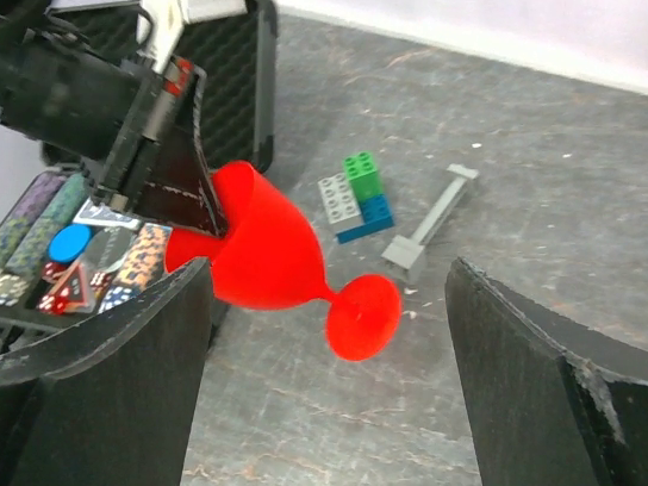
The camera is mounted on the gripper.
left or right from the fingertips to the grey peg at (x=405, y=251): right
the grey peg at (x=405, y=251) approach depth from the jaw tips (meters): 0.199
